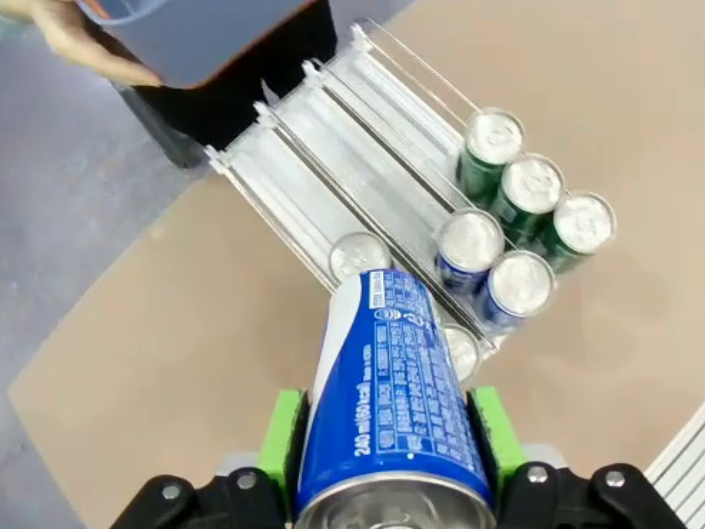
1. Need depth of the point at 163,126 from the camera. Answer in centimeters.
Approximately 139.2 centimeters
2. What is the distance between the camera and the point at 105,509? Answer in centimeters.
Approximately 53.7 centimeters
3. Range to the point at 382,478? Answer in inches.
Approximately 3.8 inches
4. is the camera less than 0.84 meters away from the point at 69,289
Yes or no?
No
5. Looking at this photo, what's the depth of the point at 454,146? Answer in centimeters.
Approximately 55.4 centimeters
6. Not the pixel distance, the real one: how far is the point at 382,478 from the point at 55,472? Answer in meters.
Approximately 0.650 meters
